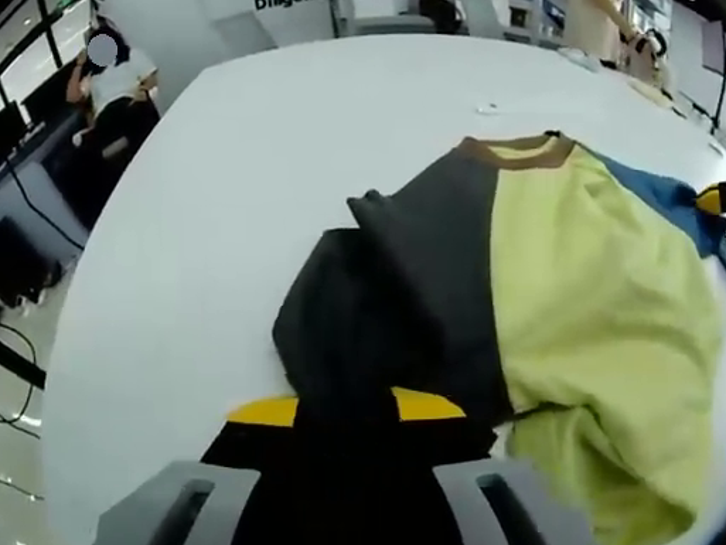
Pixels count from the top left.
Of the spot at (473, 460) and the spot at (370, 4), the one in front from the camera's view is the spot at (473, 460).
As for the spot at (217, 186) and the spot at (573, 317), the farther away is the spot at (217, 186).
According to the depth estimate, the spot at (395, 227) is 16.1 centimeters from the camera.
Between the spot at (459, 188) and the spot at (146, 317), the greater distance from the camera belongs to the spot at (459, 188).
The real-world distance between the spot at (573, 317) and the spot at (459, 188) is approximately 12.7 centimeters.
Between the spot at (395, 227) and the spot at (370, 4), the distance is 195.1 centimeters.
